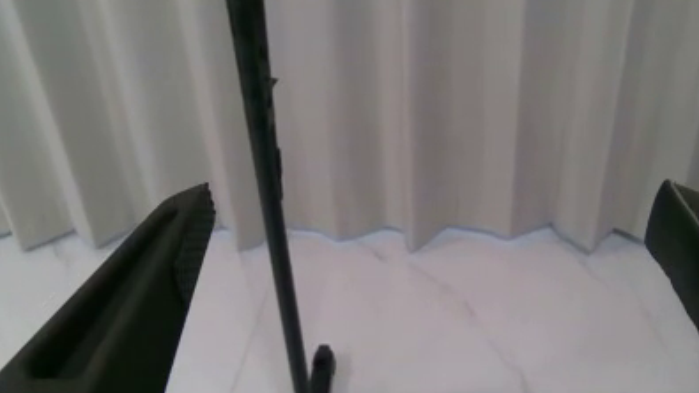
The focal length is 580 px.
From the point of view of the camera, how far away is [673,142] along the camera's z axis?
120.8 centimetres

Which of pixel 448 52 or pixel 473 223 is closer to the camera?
pixel 448 52

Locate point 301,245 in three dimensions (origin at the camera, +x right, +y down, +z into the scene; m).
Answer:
(-0.112, 0.119, 1.406)

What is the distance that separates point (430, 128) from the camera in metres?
1.279

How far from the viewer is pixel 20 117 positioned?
135.2 cm

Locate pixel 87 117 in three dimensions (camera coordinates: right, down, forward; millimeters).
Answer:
(-594, -178, 1360)

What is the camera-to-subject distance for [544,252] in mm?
1330

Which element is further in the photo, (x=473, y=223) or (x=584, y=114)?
(x=473, y=223)

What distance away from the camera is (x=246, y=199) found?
4.520 ft

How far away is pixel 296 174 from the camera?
140.0 centimetres

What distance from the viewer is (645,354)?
1.030 meters

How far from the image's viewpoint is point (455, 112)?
128.3 centimetres

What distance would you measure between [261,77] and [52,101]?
0.961m

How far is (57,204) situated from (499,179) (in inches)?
42.25

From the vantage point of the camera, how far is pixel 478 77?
1.236 m

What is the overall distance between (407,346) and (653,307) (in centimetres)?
52.0

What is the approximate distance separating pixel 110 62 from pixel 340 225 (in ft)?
2.076

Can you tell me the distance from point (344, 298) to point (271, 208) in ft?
2.228

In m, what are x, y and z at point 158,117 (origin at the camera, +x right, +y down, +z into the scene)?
(-0.432, -0.178, 1.353)

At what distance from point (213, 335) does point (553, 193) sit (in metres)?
0.833

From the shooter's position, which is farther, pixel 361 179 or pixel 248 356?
pixel 361 179
